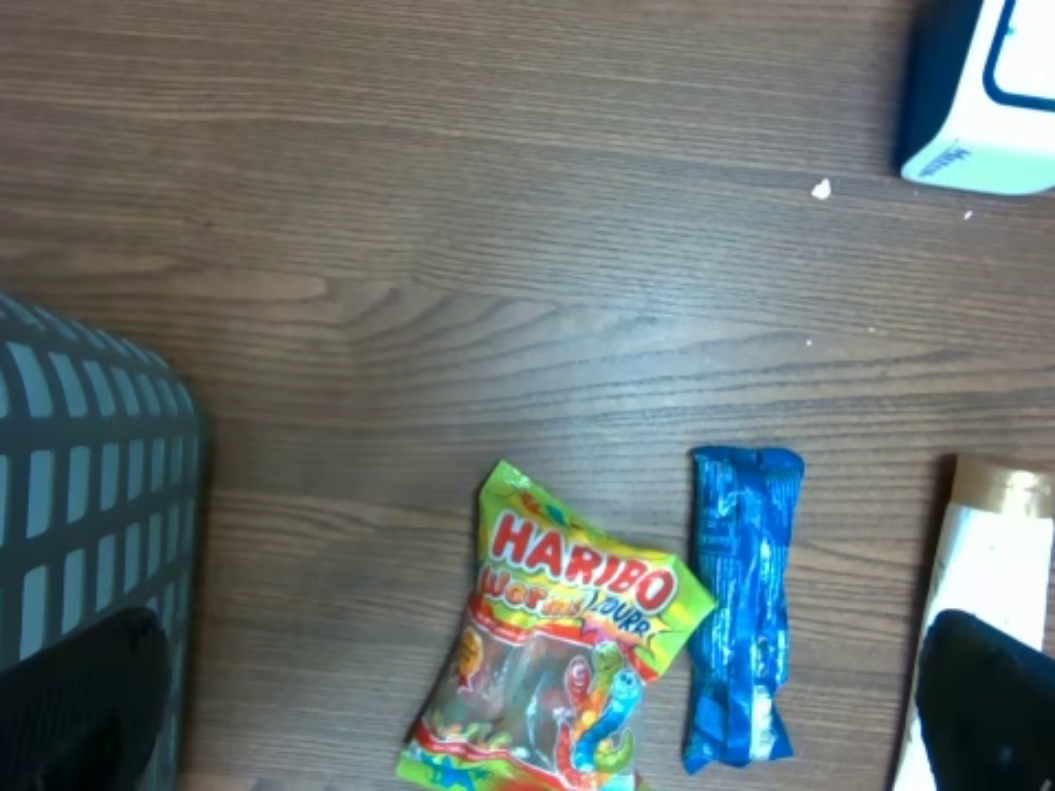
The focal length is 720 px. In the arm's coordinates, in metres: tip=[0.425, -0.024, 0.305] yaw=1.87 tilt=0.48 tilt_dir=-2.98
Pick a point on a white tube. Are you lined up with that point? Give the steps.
White tube: at (996, 535)
Spot straight below the gripper: (492, 467)
Offset right in the image ≈ 0.269 m
Offset up in the image ≈ -0.032 m
Image right, in the arm's axes = (cos(yaw), sin(yaw)) = (cos(1.87), sin(1.87)) = (-0.295, 0.956)
Image up, in the arm's axes = (-sin(yaw), cos(yaw)) = (-0.956, -0.295)
Move = offset right * image right + offset up * image up = 0.269 * (-0.295, 0.956) + (-0.032) * (-0.956, -0.295) = (-0.049, 0.267) m
Target = tip + move = (0.425, -0.024) + (-0.049, 0.267) = (0.376, 0.243) m
Length of the move = sqrt((-0.049)^2 + 0.267^2) = 0.271 m
Lined up (within 0.02 m)? 0.271 >= 0.02, so no
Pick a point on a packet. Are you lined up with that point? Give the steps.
Packet: at (585, 607)
Spot straight below the gripper: (492, 467)
Offset right in the image ≈ 0.049 m
Offset up in the image ≈ -0.071 m
Image right, in the arm's axes = (cos(yaw), sin(yaw)) = (cos(1.87), sin(1.87)) = (-0.295, 0.956)
Image up, in the arm's axes = (-sin(yaw), cos(yaw)) = (-0.956, -0.295)
Move = offset right * image right + offset up * image up = 0.049 * (-0.295, 0.956) + (-0.071) * (-0.956, -0.295) = (0.053, 0.068) m
Target = tip + move = (0.425, -0.024) + (0.053, 0.068) = (0.478, 0.044) m
Length of the move = sqrt(0.053^2 + 0.068^2) = 0.086 m
Lined up (within 0.02 m)? 0.086 >= 0.02, so no
